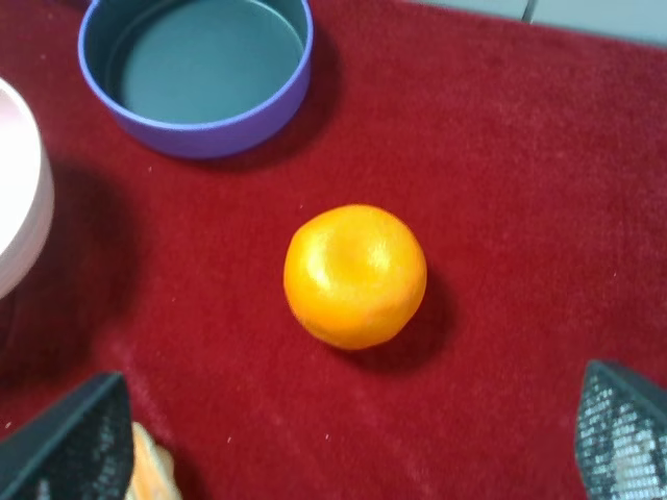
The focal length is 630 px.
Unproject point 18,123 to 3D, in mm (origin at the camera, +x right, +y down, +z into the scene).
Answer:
(-170, -68, 343)

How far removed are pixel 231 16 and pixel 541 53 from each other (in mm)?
213

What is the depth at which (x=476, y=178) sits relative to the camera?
392 millimetres

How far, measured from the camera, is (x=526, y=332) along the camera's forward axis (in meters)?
0.352

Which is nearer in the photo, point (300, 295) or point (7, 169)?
point (300, 295)

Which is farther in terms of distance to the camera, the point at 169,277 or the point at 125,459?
the point at 169,277

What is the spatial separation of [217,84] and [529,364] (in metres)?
0.260

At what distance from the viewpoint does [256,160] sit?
0.396 metres

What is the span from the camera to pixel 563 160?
39.8 cm

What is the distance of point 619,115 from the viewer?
1.351 ft

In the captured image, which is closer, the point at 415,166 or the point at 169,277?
the point at 169,277

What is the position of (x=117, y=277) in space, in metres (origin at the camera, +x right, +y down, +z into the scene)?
(-0.124, 0.015, 0.363)

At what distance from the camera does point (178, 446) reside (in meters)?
0.326

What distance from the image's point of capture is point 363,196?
38.7 centimetres

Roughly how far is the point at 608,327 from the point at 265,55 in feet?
0.895

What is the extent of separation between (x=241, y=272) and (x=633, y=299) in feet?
0.729

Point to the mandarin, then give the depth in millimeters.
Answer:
(356, 275), 305 millimeters

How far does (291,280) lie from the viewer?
31.6 cm
